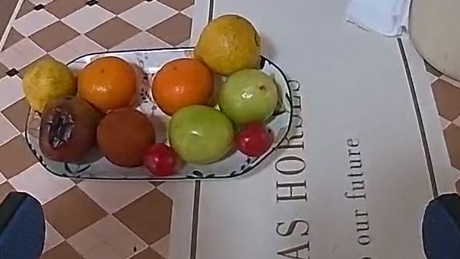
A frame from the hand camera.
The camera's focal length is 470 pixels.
If this photo were printed across a two-page spread, which page would the brown fruit near (127, 132) be on, right or left? Left
With the camera held level facing north, which way from centre lies the patterned oval plate near (148, 59), east or west? West
